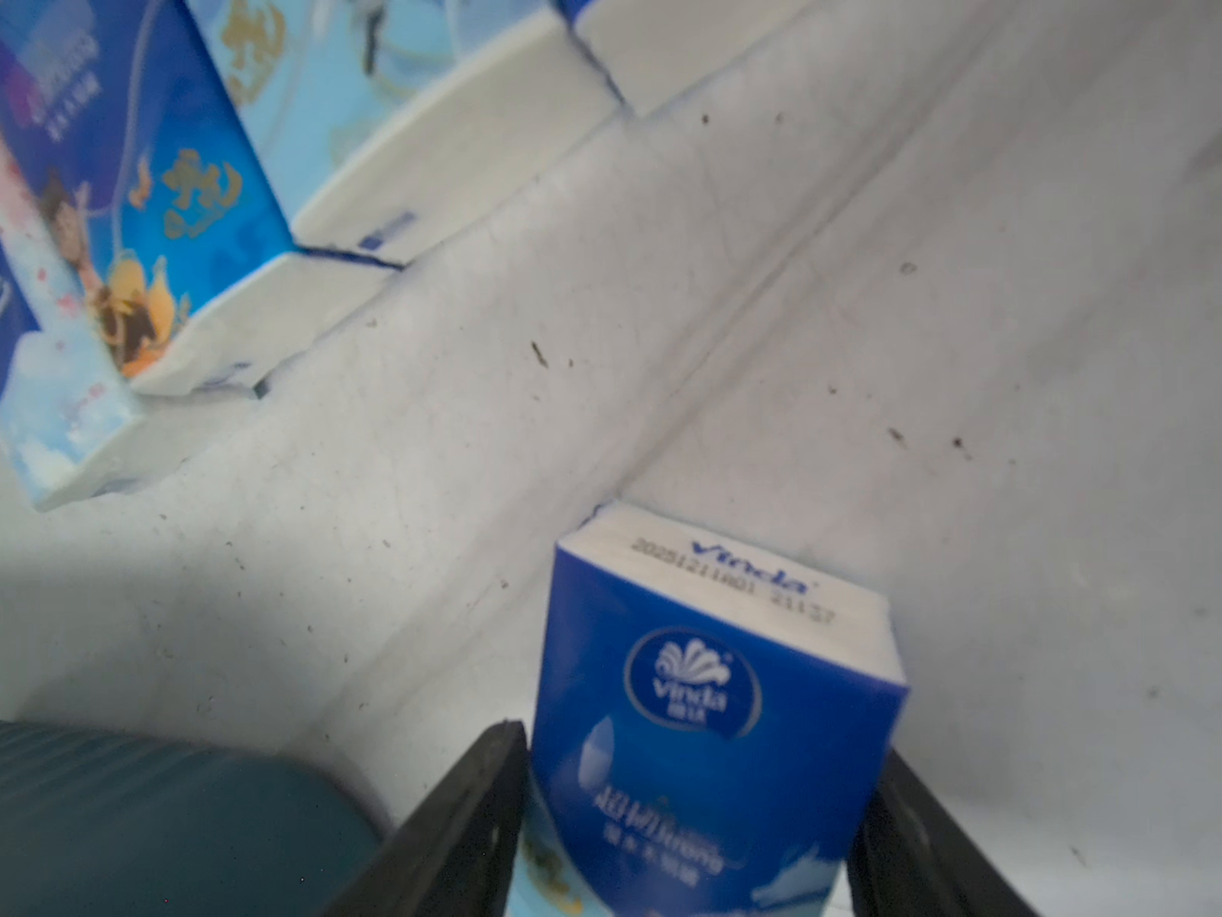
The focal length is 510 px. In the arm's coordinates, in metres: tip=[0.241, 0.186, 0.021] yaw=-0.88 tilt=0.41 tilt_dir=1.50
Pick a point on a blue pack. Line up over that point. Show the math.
Blue pack: at (714, 700)
Where the gripper would land: (685, 752)
Error right in the image ≈ 0.009 m
Error up in the image ≈ 0.024 m
Image right, in the arm's axes = (cos(yaw), sin(yaw)) = (cos(-0.88), sin(-0.88)) = (0.637, -0.771)
Image up, in the arm's axes = (-sin(yaw), cos(yaw)) = (0.771, 0.637)
Move = error right × image right + error up × image up = 0.009 × (0.637, -0.771) + 0.024 × (0.771, 0.637) = (0.024, 0.008) m
Goal = tip + move = (0.241, 0.186) + (0.024, 0.008) = (0.265, 0.194) m
Distance to move = √(0.024² + 0.008²) = 0.025 m
Lined up to begin with (within 0.02 m)? 0.025 ≥ 0.02, so no
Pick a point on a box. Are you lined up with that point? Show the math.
Box: at (126, 817)
Where the gripper would land: (685, 752)
Error right in the image ≈ -0.129 m
Error up in the image ≈ -0.031 m
Image right, in the arm's axes = (cos(yaw), sin(yaw)) = (cos(-0.88), sin(-0.88)) = (0.637, -0.771)
Image up, in the arm's axes = (-sin(yaw), cos(yaw)) = (0.771, 0.637)
Move = error right × image right + error up × image up = -0.129 × (0.637, -0.771) + (-0.031) × (0.771, 0.637) = (-0.106, 0.080) m
Goal = tip + move = (0.241, 0.186) + (-0.106, 0.080) = (0.135, 0.266) m
Distance to move = √((-0.106)² + 0.080²) = 0.133 m
Lined up (within 0.02 m)? 0.133 ≥ 0.02, so no
